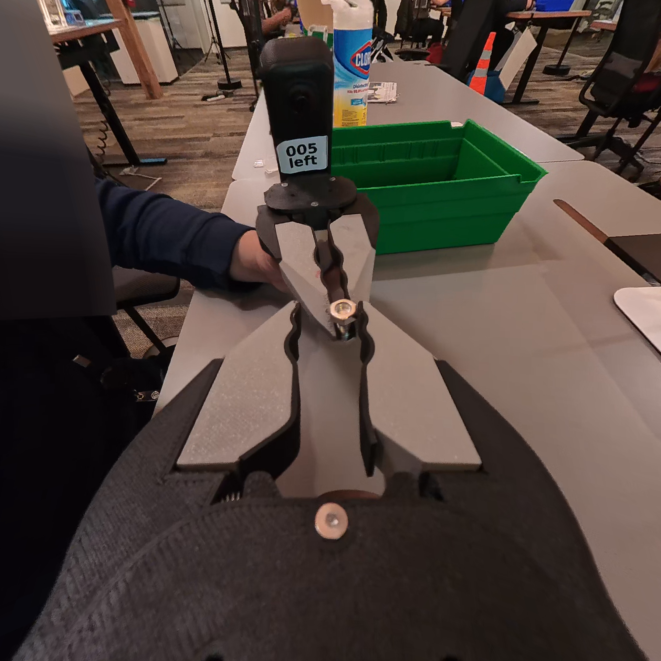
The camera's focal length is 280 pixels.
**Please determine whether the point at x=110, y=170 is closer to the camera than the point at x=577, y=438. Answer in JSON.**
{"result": false}

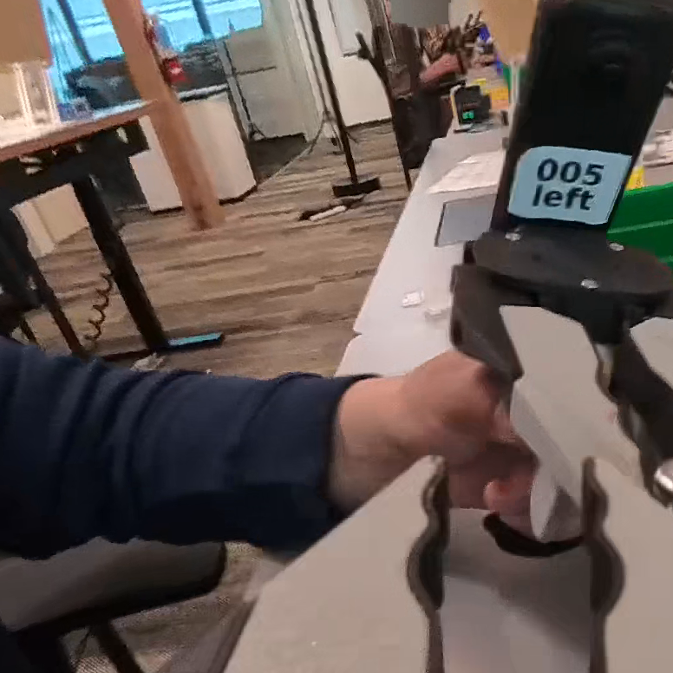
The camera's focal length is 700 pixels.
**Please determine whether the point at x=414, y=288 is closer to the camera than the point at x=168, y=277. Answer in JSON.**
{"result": true}

